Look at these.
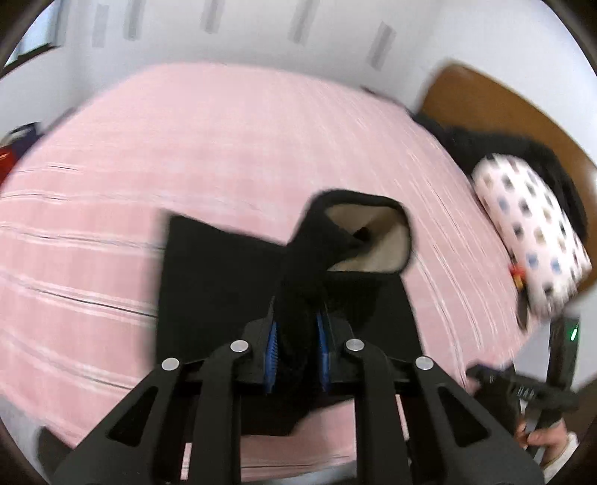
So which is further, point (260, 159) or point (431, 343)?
Point (260, 159).
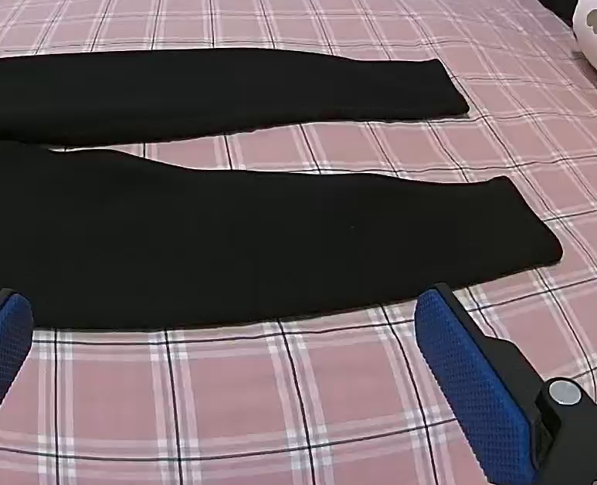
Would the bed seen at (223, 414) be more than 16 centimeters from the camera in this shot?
Yes.
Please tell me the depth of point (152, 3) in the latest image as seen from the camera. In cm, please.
Approx. 62.2 centimeters.
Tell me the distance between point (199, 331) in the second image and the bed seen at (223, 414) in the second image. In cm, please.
Approx. 6.4 centimeters.
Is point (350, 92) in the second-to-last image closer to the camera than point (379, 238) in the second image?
No.
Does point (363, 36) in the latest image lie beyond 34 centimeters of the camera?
Yes.
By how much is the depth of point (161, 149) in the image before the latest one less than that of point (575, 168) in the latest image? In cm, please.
16.9 centimeters.
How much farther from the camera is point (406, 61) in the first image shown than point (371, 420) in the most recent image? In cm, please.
99.7 centimeters.
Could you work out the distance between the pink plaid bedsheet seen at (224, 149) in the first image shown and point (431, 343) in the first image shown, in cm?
Approx. 47.4 centimeters.
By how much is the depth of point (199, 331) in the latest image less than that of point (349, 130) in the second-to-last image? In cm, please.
30.9 centimeters.
